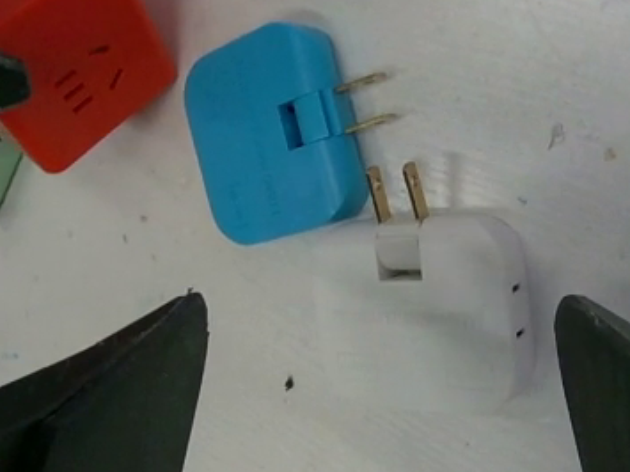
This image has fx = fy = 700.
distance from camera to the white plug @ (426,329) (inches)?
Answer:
7.9 inches
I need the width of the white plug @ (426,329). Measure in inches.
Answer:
2.5 inches
